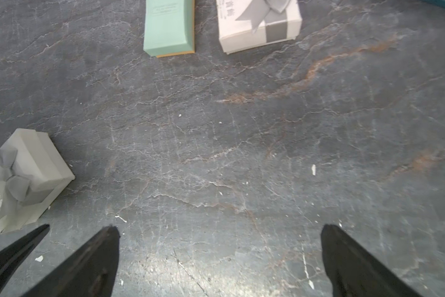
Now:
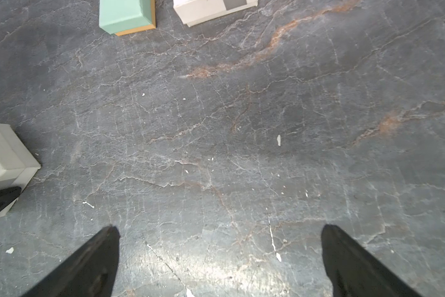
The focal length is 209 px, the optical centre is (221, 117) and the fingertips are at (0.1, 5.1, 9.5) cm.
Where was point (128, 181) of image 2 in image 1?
[162, 198]
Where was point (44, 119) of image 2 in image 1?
[79, 131]
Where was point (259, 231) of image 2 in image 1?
[292, 258]
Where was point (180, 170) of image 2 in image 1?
[214, 192]
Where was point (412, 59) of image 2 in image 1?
out of view
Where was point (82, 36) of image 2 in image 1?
[121, 54]
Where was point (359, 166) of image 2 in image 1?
[393, 201]
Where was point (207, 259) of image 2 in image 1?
[239, 282]
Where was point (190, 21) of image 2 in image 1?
[231, 50]
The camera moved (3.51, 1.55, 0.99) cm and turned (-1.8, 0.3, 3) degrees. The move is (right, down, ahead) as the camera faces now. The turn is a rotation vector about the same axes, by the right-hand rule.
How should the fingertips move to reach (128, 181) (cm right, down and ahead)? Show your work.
Match in image 1: (162, 198)
Lens distortion: small
Without the rotation = (162, 198) rotated by (1.8, -0.3, -3) degrees = (166, 194)
Parallax in x = 166 - 128 = 38 px
Pixels from centre = 166 - 221 = -55 px
Depth = (focal length * move right - pixels from centre * move ahead) / parallax = (209 * 3.51 - (-55) * 0.99) / 38 = (733.59 - (-54.45)) / 38 = 788.04 / 38 = 20.7 cm
Right of the camera ≈ -9.2 cm
Down from the camera ≈ 5.9 cm
Offset = (right, down, depth) - fingertips = (-9.2, 5.9, 20.7) - (0.1, 5.1, 9.5) = (-9.3, 0.8, 11.2) cm
Would the fingertips close on that exact spot? no
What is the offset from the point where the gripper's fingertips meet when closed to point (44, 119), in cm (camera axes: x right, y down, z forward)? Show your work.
Match in image 1: (79, 131)
Lens distortion: small
Without the rotation = (79, 131) rotated by (1.8, -0.3, -3) degrees = (78, 132)
Parallax in x = 78 - 44 = 34 px
Pixels from centre = 78 - 221 = -143 px
Depth = (focal length * move right - pixels from centre * move ahead) / parallax = (209 * 3.51 - (-143) * 0.99) / 34 = (733.59 - (-141.57)) / 34 = 875.16 / 34 = 25.7 cm
Right of the camera = (x - centre x) * depth / focal length = (44 - 221) * 25.7 / 209 = -21.8 cm
Down from the camera = (y - centre y) * depth / focal length = (119 - 117) * 25.7 / 209 = 0.2 cm
Offset = (right, down, depth) - fingertips = (-21.8, 0.2, 25.7) - (0.1, 5.1, 9.5) = (-21.9, -4.9, 16.2) cm
Would the fingertips close on that exact spot? no
